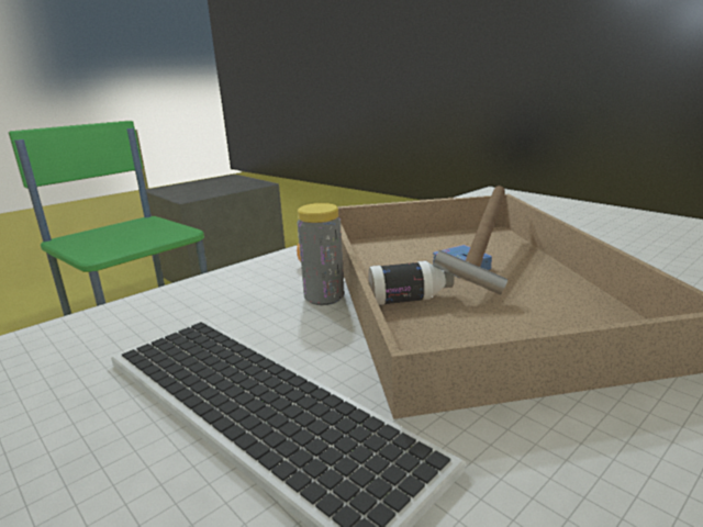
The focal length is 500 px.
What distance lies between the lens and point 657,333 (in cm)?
52.7

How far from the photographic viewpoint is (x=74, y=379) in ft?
2.034

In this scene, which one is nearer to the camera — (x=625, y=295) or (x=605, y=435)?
(x=605, y=435)

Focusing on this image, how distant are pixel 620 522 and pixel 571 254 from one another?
0.542 metres

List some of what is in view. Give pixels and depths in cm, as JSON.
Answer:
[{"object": "jar", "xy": [321, 254], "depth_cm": 74.1}, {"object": "hammer", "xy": [477, 251], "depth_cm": 77.2}, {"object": "keyboard", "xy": [292, 430], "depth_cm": 48.2}, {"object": "bottle", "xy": [406, 282], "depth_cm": 73.3}]

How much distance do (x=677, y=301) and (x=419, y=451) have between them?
41.3cm

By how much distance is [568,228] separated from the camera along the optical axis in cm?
85.1

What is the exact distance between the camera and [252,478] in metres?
0.445

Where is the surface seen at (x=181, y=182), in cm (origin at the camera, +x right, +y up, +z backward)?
(-91.3, 43.5, -273.6)

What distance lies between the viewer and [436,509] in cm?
40.5

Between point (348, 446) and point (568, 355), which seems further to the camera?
point (568, 355)

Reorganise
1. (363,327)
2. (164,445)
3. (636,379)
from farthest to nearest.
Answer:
(363,327) → (636,379) → (164,445)

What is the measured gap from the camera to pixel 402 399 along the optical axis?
0.508m

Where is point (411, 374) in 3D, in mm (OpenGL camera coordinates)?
(60, -112, -499)

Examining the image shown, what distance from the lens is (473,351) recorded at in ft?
1.642

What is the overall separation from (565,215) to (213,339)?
0.889 meters

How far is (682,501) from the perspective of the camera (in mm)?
397

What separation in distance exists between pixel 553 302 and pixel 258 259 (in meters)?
0.549
